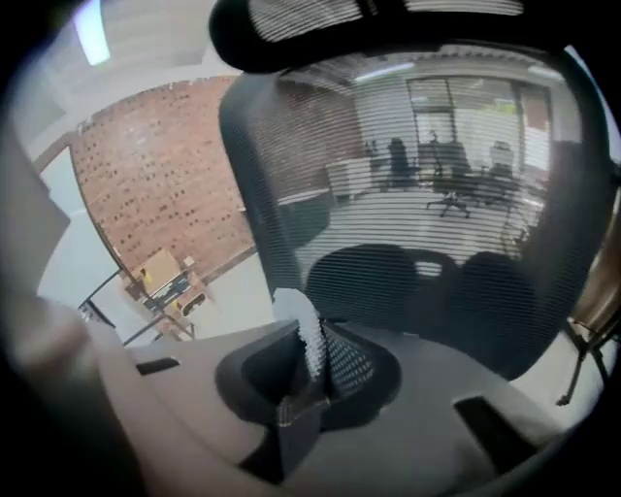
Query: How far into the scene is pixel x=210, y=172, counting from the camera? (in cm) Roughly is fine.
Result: 137 centimetres
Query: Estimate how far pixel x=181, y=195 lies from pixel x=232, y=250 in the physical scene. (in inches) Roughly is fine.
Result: 35 inches
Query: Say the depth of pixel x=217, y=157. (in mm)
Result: 1366 millimetres
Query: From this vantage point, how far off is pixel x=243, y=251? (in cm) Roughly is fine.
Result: 188 centimetres
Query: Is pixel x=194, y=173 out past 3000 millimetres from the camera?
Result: No
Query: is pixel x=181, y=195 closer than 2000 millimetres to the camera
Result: Yes
